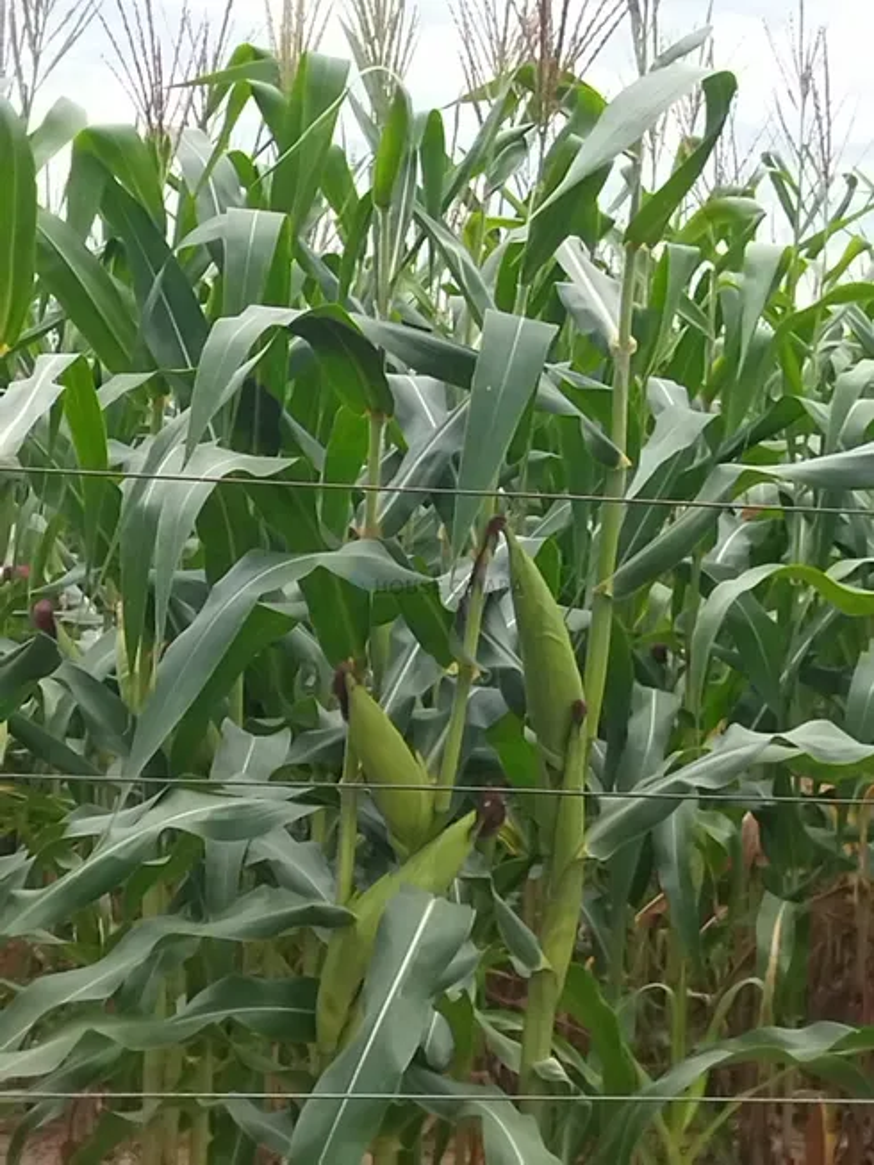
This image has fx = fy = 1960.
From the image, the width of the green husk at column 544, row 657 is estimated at 0.05 metres.
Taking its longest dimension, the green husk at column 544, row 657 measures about 0.26 metres.
